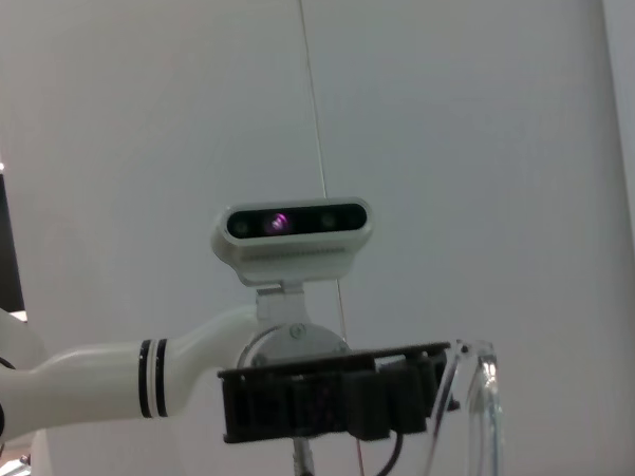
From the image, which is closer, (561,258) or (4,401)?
(4,401)

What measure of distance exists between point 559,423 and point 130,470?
0.54m

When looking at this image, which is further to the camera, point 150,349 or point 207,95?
point 207,95

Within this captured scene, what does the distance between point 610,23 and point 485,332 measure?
0.39 m

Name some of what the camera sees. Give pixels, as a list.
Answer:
- glasses (474, 406)

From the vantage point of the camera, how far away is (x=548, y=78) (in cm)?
76.1

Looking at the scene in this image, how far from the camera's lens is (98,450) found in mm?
791

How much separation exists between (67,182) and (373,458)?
50.7cm

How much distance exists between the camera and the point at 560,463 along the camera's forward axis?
817 millimetres

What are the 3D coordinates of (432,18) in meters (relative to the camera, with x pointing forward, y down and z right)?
(0.755, -0.258, 0.135)

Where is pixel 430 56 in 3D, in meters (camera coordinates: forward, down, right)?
(0.761, -0.216, 0.134)

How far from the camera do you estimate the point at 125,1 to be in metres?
0.76

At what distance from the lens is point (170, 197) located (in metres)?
0.79

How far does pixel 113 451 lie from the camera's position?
791 mm

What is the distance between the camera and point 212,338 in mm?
490

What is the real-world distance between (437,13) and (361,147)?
0.18 meters

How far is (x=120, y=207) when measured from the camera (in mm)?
787

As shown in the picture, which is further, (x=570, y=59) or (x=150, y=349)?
(x=570, y=59)
